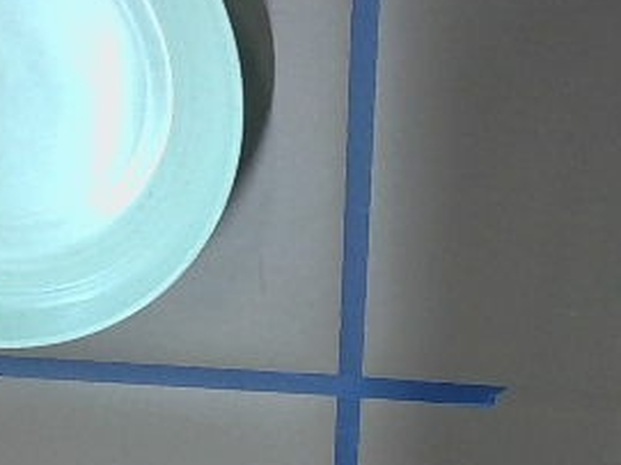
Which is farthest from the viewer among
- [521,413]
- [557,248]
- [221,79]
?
[521,413]

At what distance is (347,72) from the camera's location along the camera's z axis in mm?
387

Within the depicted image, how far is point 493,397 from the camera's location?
42.8 cm

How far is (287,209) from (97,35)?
0.093 meters

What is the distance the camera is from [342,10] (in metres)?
0.379

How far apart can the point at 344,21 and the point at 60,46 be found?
0.102 metres

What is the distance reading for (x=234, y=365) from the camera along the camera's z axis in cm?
43.5

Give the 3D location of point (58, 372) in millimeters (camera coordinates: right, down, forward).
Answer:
(-104, 58, 444)

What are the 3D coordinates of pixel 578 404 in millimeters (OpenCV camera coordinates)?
(108, 69, 425)

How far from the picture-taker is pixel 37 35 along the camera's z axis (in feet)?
1.273

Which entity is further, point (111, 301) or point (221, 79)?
point (111, 301)

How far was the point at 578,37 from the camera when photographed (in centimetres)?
37.4

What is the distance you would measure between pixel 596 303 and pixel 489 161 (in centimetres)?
7.1

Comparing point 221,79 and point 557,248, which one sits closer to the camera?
point 221,79

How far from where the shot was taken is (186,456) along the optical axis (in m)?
0.453

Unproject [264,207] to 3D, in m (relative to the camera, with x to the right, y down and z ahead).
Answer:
(-0.017, -0.009, 0.409)

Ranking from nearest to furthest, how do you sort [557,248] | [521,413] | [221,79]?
[221,79] < [557,248] < [521,413]

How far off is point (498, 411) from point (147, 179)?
6.58 inches

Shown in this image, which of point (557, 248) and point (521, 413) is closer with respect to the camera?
point (557, 248)

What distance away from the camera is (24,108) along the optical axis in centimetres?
39.8

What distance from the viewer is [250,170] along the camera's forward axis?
404 mm

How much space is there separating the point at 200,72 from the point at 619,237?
0.166 metres

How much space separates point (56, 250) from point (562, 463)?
0.725ft
